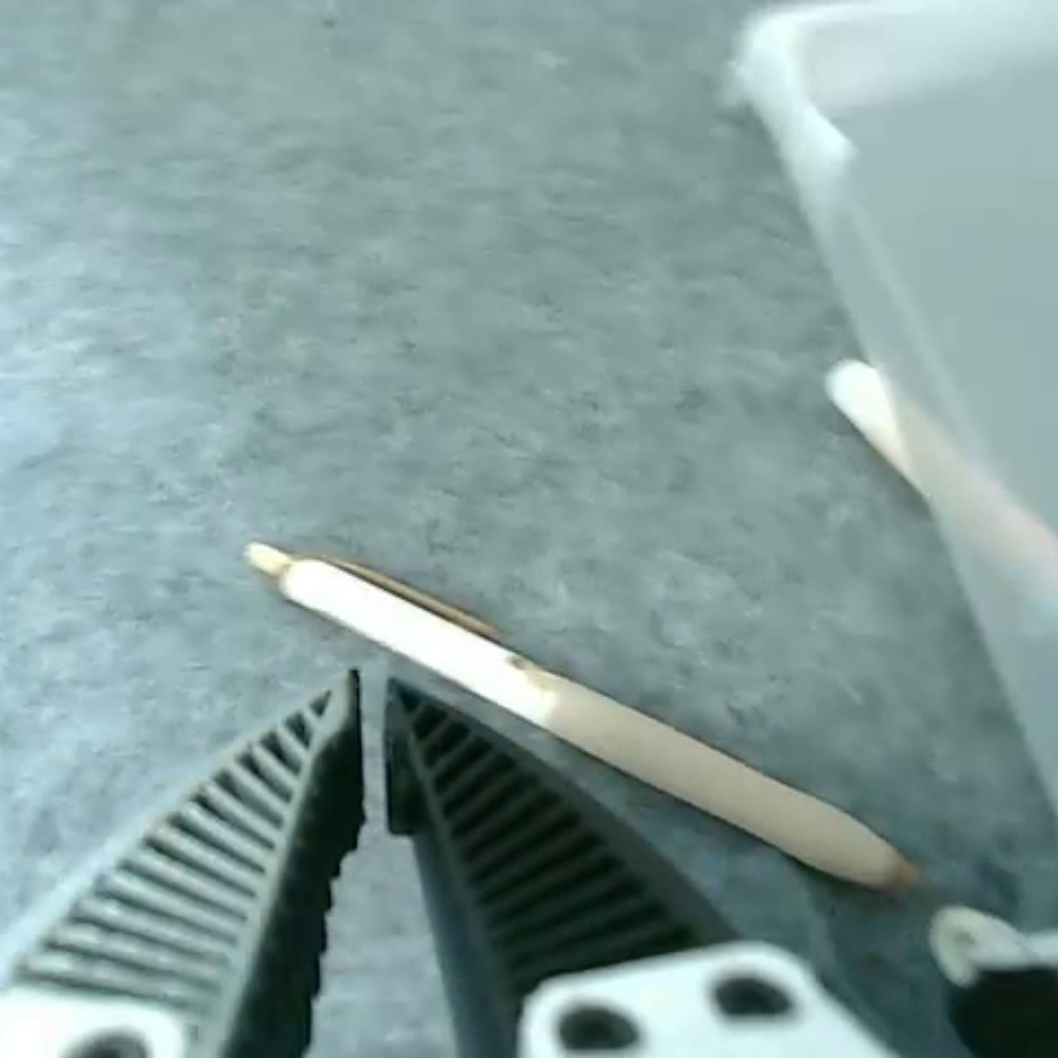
object length the beige pen at 574,715 (cm): 13.6
